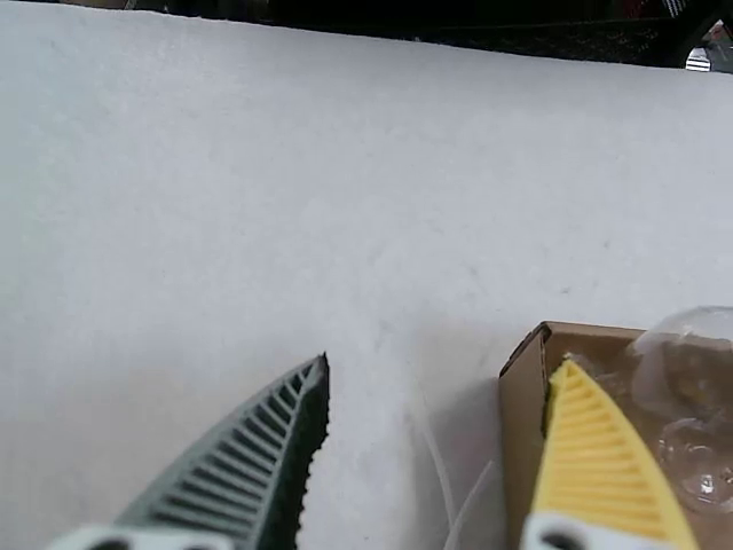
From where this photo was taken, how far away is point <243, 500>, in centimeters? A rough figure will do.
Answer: 9 centimeters
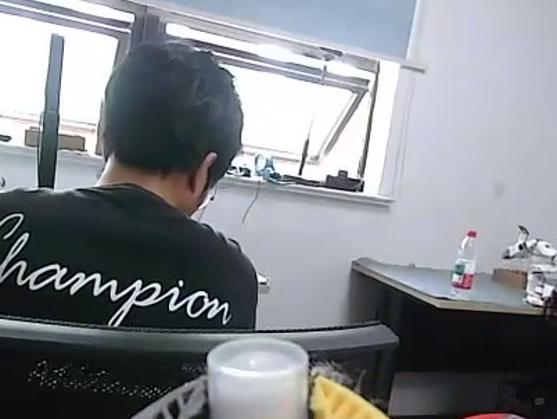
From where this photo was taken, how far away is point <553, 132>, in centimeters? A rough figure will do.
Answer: 253 centimeters
